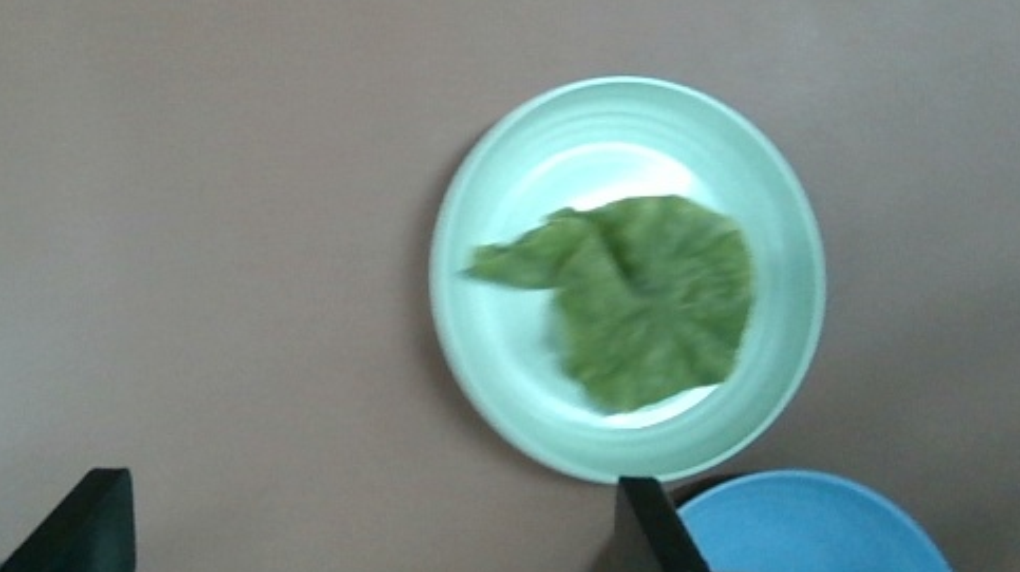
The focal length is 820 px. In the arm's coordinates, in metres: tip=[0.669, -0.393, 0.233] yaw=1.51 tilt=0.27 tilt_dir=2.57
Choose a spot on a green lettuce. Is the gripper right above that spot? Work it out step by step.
Green lettuce: at (647, 275)
Going straight down, the gripper lands at: (341, 405)
Offset right in the image ≈ 0.150 m
Offset up in the image ≈ 0.060 m
Image right, in the arm's axes = (cos(yaw), sin(yaw)) = (cos(1.51), sin(1.51)) = (0.061, 0.998)
Image up, in the arm's axes = (-sin(yaw), cos(yaw)) = (-0.998, 0.061)
Move = offset right × image right + offset up × image up = 0.150 × (0.061, 0.998) + 0.060 × (-0.998, 0.061) = (-0.051, 0.153) m
Goal = tip + move = (0.669, -0.393) + (-0.051, 0.153) = (0.618, -0.240) m
Length of the move = √((-0.051)² + 0.153²) = 0.161 m
Lined up (within 0.02 m)? 0.161 ≥ 0.02, so no
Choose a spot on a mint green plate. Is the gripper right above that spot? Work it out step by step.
Mint green plate: at (586, 144)
Going straight down, the gripper lands at: (341, 405)
Offset right in the image ≈ 0.124 m
Offset up in the image ≈ 0.129 m
Image right, in the arm's axes = (cos(yaw), sin(yaw)) = (cos(1.51), sin(1.51)) = (0.061, 0.998)
Image up, in the arm's axes = (-sin(yaw), cos(yaw)) = (-0.998, 0.061)
Move = offset right × image right + offset up × image up = 0.124 × (0.061, 0.998) + 0.129 × (-0.998, 0.061) = (-0.121, 0.132) m
Goal = tip + move = (0.669, -0.393) + (-0.121, 0.132) = (0.548, -0.261) m
Length of the move = √((-0.121)² + 0.132²) = 0.179 m
Lined up (within 0.02 m)? 0.179 ≥ 0.02, so no
